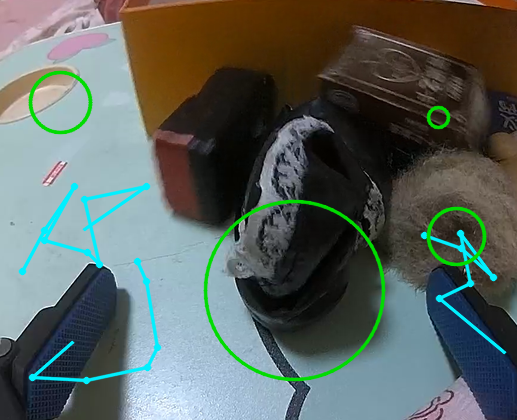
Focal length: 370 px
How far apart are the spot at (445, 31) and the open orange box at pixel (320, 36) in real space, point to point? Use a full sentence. From the spot at (445, 31) to the open orange box at pixel (320, 36) it is 6.7 cm.
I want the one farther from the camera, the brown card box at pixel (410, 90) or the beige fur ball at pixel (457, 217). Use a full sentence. Between the brown card box at pixel (410, 90) and the beige fur ball at pixel (457, 217), the more distant from the lens is the brown card box.
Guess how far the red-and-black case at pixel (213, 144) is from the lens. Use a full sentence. The z-distance from the camera to the red-and-black case at pixel (213, 144) is 11.6 cm.
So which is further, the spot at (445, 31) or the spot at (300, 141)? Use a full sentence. In this photo, of the spot at (445, 31) and the spot at (300, 141), the more distant one is the spot at (445, 31).
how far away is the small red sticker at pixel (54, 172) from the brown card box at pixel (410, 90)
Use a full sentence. The Euclidean distance from the brown card box at pixel (410, 90) to the small red sticker at pixel (54, 172) measures 16.2 cm.
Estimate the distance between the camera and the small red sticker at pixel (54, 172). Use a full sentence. In camera coordinates, the small red sticker at pixel (54, 172) has a depth of 16.0 cm.
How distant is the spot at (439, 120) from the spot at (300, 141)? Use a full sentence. Going straight from the spot at (300, 141) to the spot at (439, 120) covers 5.8 cm.
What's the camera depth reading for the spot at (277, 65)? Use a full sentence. The range from the camera to the spot at (277, 65) is 15.5 cm.
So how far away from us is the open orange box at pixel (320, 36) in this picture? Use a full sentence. Seen from the camera, the open orange box at pixel (320, 36) lies at a depth of 14.6 cm.
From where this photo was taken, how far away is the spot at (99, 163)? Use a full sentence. From where the picture was taken, the spot at (99, 163) is about 16.3 cm away.
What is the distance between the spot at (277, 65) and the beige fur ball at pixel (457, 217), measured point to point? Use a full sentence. The vector from the spot at (277, 65) to the beige fur ball at pixel (457, 217) has a length of 10.3 cm.
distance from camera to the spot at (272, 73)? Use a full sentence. Looking through the camera, the spot at (272, 73) is about 15.8 cm away.
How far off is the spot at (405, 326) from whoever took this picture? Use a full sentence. From where the picture was taken, the spot at (405, 326) is about 10.8 cm away.
